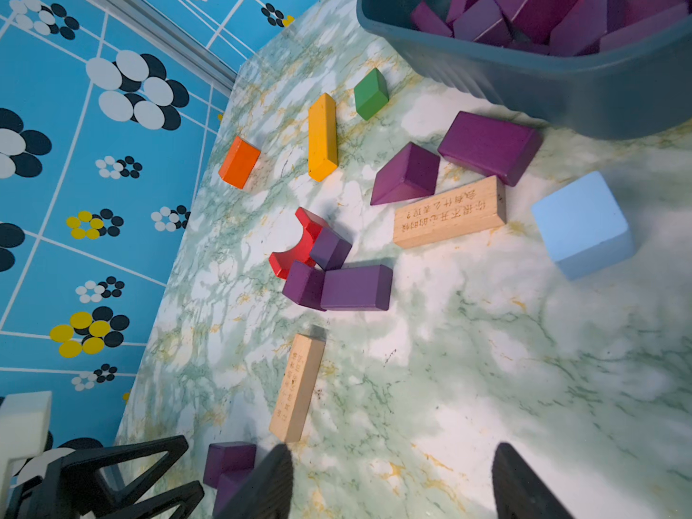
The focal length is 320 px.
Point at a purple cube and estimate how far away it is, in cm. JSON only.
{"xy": [487, 145], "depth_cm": 19.1}
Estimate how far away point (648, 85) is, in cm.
11.5
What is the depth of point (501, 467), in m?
0.088
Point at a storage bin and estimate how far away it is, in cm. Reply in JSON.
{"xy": [627, 92], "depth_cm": 12.0}
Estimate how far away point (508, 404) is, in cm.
16.0
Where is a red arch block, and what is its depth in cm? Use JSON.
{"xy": [313, 223], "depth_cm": 27.1}
